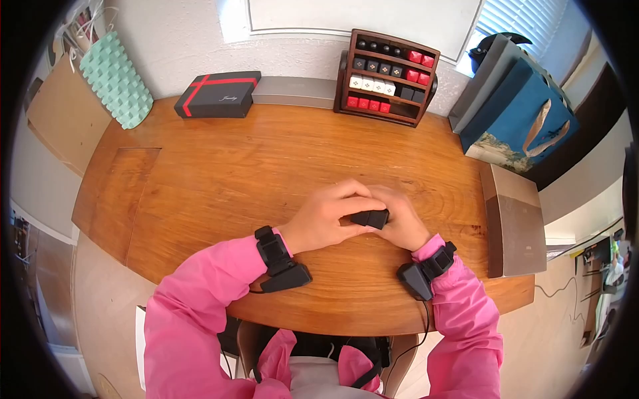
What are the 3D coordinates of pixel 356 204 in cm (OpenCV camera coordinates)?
(3.8, 1.2, 25.0)

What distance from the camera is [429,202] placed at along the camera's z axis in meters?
0.35

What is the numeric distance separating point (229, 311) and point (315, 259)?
6.49 inches

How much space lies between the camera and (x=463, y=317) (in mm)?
221

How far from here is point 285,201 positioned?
13.25 inches

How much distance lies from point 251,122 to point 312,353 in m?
0.53

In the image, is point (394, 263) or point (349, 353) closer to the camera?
point (394, 263)

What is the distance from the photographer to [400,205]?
0.903 feet

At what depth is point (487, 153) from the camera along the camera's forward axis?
0.38 metres

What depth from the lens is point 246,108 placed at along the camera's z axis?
0.40 meters

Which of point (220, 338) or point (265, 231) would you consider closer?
point (265, 231)

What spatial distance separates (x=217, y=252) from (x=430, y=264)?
305 millimetres

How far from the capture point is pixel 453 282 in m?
0.24

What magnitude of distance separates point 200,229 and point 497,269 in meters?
0.56

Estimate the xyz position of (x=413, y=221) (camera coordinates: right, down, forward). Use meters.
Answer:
(0.127, 0.040, 0.278)

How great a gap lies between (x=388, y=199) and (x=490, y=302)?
255mm

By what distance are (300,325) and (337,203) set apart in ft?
0.64

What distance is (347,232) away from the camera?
0.886 ft

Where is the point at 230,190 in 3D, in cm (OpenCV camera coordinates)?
(-16.8, -0.7, 33.7)

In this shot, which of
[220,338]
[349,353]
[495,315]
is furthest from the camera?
[220,338]

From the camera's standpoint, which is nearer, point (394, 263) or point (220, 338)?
point (394, 263)

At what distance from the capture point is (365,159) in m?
0.38

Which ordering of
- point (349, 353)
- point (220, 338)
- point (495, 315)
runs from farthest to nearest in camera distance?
1. point (220, 338)
2. point (349, 353)
3. point (495, 315)
